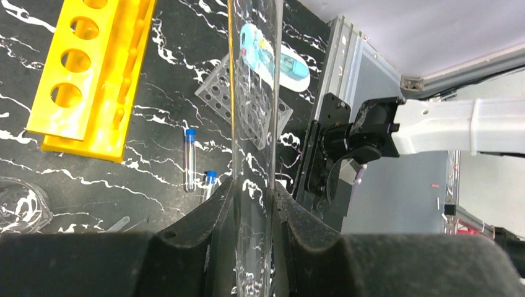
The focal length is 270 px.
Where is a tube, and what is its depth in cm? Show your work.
Location: (190, 179)
Edges: (190, 129), (190, 192)
Span in pixels = 192 - 129 = 63 px
True span ≈ 8.4 cm
Distance from the camera = focal length · true span / span in pixels = 270 · 8.4 / 63 = 36.0 cm
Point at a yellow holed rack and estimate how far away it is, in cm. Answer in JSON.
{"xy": [97, 49], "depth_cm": 23.6}
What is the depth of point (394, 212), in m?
0.596
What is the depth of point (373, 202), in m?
0.561
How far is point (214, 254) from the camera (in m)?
0.078
